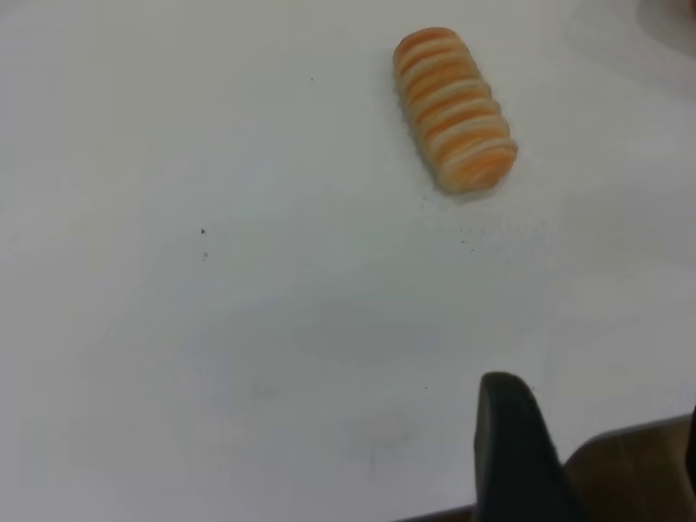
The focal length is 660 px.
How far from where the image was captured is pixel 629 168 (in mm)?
502

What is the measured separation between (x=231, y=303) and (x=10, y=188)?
21.2cm

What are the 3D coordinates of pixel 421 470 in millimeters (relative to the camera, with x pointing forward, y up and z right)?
(420, -127, 41)

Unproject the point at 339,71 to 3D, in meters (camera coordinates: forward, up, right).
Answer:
(0.563, 0.167, -0.013)

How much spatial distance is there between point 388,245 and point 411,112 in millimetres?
102

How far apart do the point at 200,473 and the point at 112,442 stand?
2.54 inches

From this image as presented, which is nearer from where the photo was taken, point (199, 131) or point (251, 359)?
point (251, 359)

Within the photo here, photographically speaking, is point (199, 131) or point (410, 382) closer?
point (410, 382)

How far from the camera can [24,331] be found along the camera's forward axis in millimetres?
481

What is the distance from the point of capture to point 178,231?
50.8 centimetres

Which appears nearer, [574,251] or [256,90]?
[574,251]

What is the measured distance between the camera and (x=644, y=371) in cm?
43.6

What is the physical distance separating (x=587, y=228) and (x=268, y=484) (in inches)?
11.17

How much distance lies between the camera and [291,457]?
0.429 meters

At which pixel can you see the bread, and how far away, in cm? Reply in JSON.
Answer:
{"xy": [455, 109], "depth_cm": 47.1}

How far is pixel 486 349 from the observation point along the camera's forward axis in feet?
1.477

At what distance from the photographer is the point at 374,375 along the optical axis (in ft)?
1.471

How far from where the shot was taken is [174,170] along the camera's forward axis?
1.745 ft
